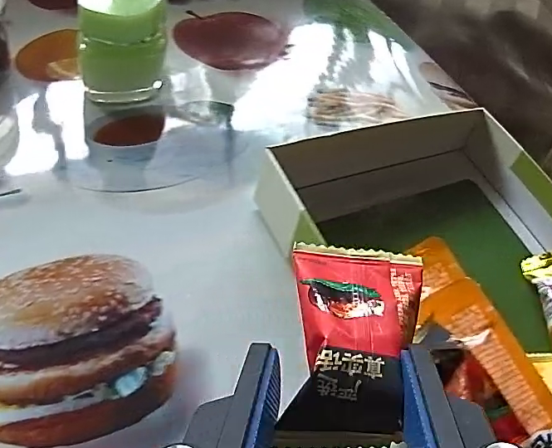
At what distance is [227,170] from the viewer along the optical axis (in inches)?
10.49

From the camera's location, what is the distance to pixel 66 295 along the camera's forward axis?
205 millimetres

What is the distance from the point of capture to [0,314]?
193 mm

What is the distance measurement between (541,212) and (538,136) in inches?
14.46

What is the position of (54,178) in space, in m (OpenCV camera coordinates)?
(-0.114, -0.023, 0.243)

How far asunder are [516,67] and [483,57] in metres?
0.045

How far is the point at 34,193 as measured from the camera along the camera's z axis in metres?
0.235

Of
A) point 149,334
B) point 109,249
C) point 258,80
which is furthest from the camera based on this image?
point 258,80

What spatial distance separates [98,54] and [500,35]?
49.0 cm

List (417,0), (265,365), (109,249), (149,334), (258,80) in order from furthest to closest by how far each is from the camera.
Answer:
(417,0) > (258,80) > (109,249) > (149,334) > (265,365)

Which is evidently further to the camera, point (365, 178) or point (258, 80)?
point (258, 80)

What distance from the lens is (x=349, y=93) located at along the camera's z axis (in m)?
0.329

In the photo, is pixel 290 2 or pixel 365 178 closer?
pixel 365 178

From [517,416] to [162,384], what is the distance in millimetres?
139

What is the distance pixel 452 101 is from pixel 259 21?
0.159 m

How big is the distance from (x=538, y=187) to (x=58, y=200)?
0.255 m

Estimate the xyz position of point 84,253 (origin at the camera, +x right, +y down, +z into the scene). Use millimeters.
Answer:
(-87, 13, 220)

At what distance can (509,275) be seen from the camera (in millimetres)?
248

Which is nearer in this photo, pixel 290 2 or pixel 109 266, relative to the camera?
pixel 109 266

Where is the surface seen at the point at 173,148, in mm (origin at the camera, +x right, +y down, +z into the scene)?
(-56, -40, 270)

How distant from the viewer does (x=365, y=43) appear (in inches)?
14.72

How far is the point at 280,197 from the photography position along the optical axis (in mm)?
222

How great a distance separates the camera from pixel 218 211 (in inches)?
9.78
